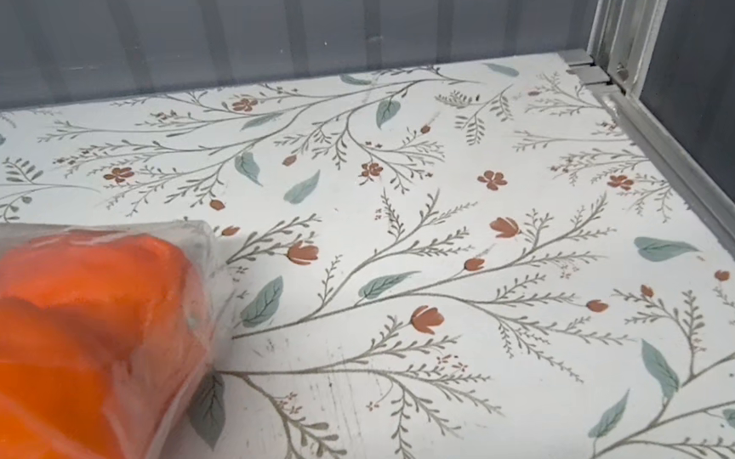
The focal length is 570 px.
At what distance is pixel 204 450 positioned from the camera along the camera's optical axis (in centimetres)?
21.6

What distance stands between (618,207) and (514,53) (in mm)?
216

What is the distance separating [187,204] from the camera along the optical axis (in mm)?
330

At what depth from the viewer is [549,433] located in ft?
0.696

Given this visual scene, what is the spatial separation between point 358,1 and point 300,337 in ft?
0.945

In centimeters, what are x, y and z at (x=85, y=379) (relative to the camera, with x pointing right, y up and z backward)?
(-7.3, -3.8, -15.7)

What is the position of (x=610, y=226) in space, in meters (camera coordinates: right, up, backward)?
(0.135, 0.001, -0.306)

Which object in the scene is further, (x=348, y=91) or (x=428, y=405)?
(x=348, y=91)

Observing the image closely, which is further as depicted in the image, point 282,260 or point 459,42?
point 459,42

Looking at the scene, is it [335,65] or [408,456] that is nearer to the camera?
[408,456]

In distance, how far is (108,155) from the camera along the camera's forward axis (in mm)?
368

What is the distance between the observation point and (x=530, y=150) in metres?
0.364

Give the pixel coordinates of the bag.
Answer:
(190, 257)

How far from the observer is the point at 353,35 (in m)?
0.473

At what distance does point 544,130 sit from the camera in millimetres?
382

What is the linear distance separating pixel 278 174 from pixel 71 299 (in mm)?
177

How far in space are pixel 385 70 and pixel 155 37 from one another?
170mm

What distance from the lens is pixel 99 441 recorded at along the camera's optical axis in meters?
0.152
